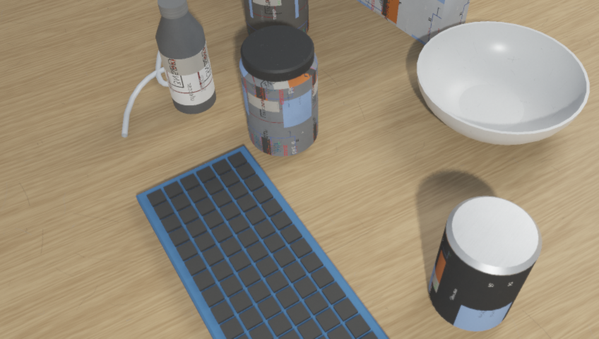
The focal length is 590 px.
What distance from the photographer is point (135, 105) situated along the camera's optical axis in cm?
72.6

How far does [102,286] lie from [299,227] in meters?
0.198

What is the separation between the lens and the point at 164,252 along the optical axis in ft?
1.940

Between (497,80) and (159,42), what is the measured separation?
0.405 meters

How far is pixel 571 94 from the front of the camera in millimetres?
669

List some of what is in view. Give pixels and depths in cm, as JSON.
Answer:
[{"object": "can", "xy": [483, 262], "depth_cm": 44.8}, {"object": "jar", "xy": [280, 90], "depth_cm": 58.1}, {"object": "bottle", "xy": [185, 58], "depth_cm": 64.7}, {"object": "bowl", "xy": [501, 82], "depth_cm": 72.4}]

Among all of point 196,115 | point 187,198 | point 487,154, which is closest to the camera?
point 187,198

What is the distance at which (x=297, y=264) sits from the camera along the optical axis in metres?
0.558

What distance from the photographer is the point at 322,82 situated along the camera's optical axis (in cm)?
74.1

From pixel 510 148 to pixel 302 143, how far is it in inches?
9.18

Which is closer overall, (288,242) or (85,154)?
(288,242)

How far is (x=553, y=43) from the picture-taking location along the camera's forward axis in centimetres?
69.4

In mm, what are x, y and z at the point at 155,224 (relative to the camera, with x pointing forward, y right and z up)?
(596, -145, -55)

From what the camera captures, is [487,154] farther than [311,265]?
Yes

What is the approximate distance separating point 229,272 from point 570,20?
0.584m

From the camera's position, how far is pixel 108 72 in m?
0.766

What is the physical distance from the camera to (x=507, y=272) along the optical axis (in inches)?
17.54

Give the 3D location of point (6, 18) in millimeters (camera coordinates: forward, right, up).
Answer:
(848, -420, 217)
